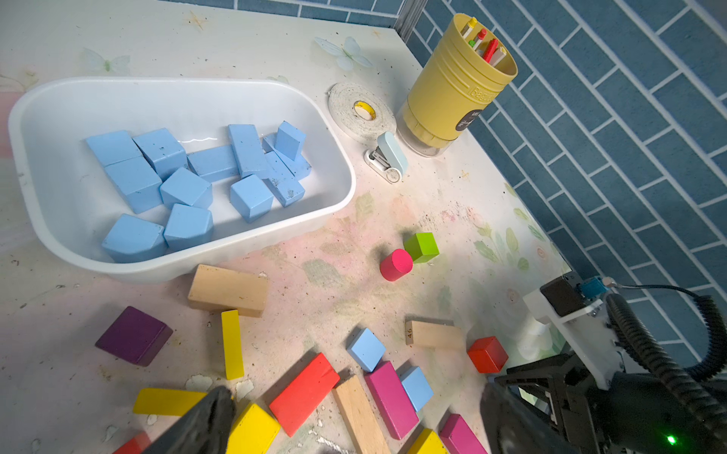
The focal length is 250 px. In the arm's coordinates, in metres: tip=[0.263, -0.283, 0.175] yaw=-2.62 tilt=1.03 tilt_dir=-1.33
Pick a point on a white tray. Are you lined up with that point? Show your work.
White tray: at (72, 109)
Where the gripper would land, going straight down: (281, 389)
Error right in the image ~ -0.192 m
Error up in the image ~ 0.183 m
Image right, in the arm's axes = (cos(yaw), sin(yaw)) = (cos(-2.62), sin(-2.62)) = (-0.867, -0.498)
Image up, in the arm's axes = (-sin(yaw), cos(yaw)) = (0.498, -0.867)
Move = error right * image right + error up * image up = -0.192 * (-0.867, -0.498) + 0.183 * (0.498, -0.867) = (0.258, -0.063) m
New position = tip + move = (0.263, -0.283) + (0.258, -0.063) = (0.521, -0.346) m
Distance to move = sqrt(0.258**2 + (-0.063)**2) = 0.266 m
Lined up (within 0.02 m)? 0.266 >= 0.02, so no
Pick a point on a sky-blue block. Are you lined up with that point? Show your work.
Sky-blue block: at (367, 349)
Where the gripper would land, going straight down: (281, 389)
Error right in the image ~ 0.082 m
Error up in the image ~ 0.034 m
Image right, in the arm's axes = (cos(yaw), sin(yaw)) = (cos(-2.62), sin(-2.62)) = (-0.867, -0.498)
Image up, in the arm's axes = (-sin(yaw), cos(yaw)) = (0.498, -0.867)
Move = error right * image right + error up * image up = 0.082 * (-0.867, -0.498) + 0.034 * (0.498, -0.867) = (-0.054, -0.070) m
New position = tip + move = (0.263, -0.283) + (-0.054, -0.070) = (0.209, -0.353) m
Distance to move = sqrt((-0.054)**2 + (-0.070)**2) = 0.088 m
Lined up (within 0.02 m)? 0.088 >= 0.02, so no
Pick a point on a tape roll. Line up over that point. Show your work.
Tape roll: at (349, 97)
Where the gripper would land, going straight down: (281, 389)
Error right in the image ~ 0.060 m
Error up in the image ~ 0.405 m
Image right, in the arm's axes = (cos(yaw), sin(yaw)) = (cos(-2.62), sin(-2.62)) = (-0.867, -0.498)
Image up, in the arm's axes = (-sin(yaw), cos(yaw)) = (0.498, -0.867)
Move = error right * image right + error up * image up = 0.060 * (-0.867, -0.498) + 0.405 * (0.498, -0.867) = (0.150, -0.381) m
New position = tip + move = (0.263, -0.283) + (0.150, -0.381) = (0.413, -0.664) m
Distance to move = sqrt(0.150**2 + (-0.381)**2) = 0.409 m
Lined up already (within 0.02 m)? 0.409 >= 0.02, so no
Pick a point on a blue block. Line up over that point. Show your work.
Blue block: at (137, 182)
Where the gripper would land, going straight down: (281, 389)
Error right in the image ~ -0.143 m
Error up in the image ~ 0.146 m
Image right, in the arm's axes = (cos(yaw), sin(yaw)) = (cos(-2.62), sin(-2.62)) = (-0.867, -0.498)
Image up, in the arm's axes = (-sin(yaw), cos(yaw)) = (0.498, -0.867)
Move = error right * image right + error up * image up = -0.143 * (-0.867, -0.498) + 0.146 * (0.498, -0.867) = (0.197, -0.055) m
New position = tip + move = (0.263, -0.283) + (0.197, -0.055) = (0.460, -0.338) m
Distance to move = sqrt(0.197**2 + (-0.055)**2) = 0.205 m
Lined up already (within 0.02 m)? 0.205 >= 0.02, so no
